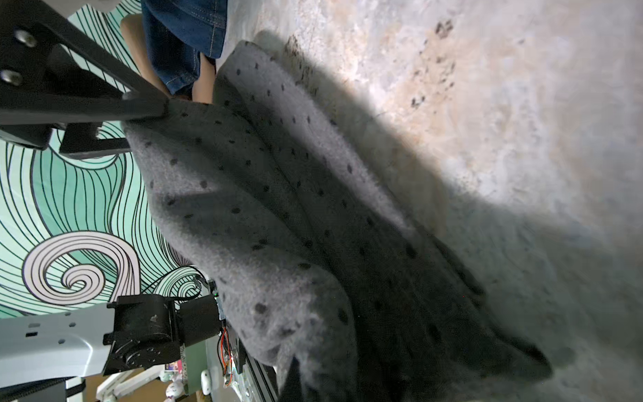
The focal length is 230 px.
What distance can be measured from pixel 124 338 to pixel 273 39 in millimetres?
372

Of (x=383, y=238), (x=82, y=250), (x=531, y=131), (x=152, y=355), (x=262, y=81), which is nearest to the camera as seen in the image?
(x=531, y=131)

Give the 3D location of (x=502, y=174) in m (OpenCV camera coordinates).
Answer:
(0.055, -0.007, 0.069)

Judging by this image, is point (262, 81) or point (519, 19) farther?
point (262, 81)

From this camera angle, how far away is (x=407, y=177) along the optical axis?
0.094 meters

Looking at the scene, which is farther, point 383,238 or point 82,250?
point 82,250

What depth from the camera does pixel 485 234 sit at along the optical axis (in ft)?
0.239

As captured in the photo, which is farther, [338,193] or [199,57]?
[199,57]

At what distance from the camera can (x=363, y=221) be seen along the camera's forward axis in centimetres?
9.9

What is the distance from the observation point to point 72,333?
28.2cm

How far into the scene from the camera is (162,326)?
33.0 centimetres

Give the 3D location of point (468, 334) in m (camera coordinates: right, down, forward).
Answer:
(0.044, 0.037, 0.069)

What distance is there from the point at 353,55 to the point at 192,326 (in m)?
0.400

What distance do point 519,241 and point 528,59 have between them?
0.048 m

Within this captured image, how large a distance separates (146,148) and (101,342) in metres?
0.295

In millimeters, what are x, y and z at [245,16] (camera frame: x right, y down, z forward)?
(-72, -163, 222)

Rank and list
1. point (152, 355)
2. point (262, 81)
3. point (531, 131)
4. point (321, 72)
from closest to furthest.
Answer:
1. point (531, 131)
2. point (321, 72)
3. point (262, 81)
4. point (152, 355)

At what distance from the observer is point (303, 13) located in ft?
0.480

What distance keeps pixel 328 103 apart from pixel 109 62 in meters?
0.140

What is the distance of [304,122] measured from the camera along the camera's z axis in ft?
0.435

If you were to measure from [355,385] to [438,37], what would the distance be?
0.357 feet

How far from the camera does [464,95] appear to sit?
0.250ft

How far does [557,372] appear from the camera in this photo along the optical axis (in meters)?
0.061
